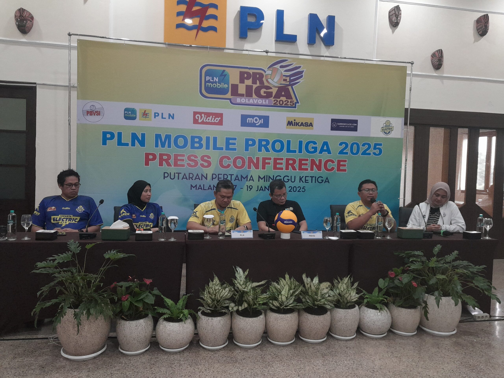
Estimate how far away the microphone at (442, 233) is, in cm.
409.2
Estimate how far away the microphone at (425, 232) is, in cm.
393.0
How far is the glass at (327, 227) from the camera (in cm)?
366.2
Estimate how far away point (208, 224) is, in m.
3.424
